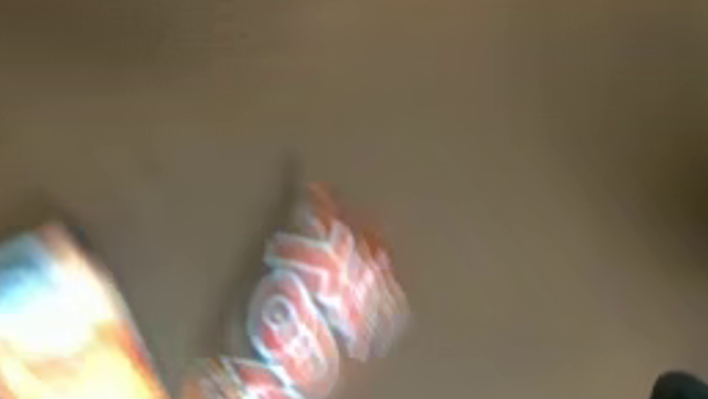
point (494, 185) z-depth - 43.4 centimetres
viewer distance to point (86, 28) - 38.8 centimetres
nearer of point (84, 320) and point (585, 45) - point (84, 320)
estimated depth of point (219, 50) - 40.5 centimetres
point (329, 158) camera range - 41.1 centimetres
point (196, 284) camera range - 38.0 centimetres
